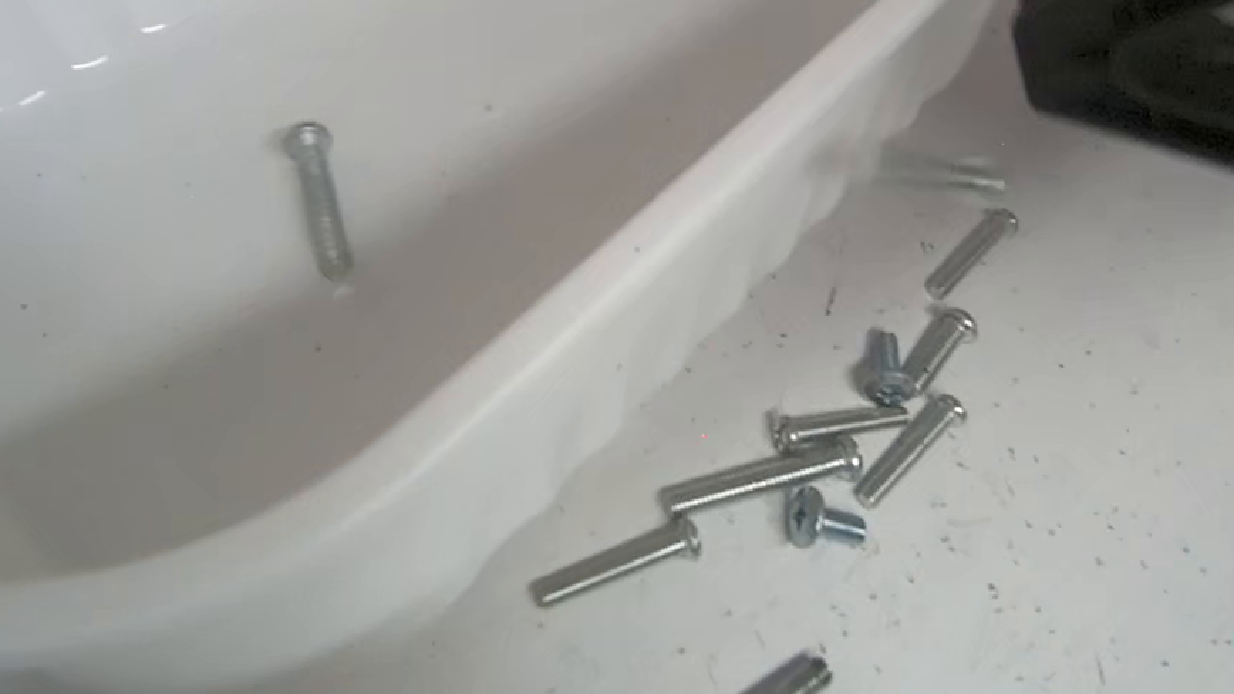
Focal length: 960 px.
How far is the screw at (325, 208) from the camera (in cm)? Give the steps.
Actual size ≈ 3.4 cm
Edges: (302, 122), (344, 276)
Size in the image = √((344 - 302)² + (276 - 122)²) = 160 px
Depth = focal length · actual size / size in the image = 960 · 3.4 / 160 = 20.4 cm
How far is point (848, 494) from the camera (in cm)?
21.1
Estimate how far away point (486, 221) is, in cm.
21.3
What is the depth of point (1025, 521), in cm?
22.0
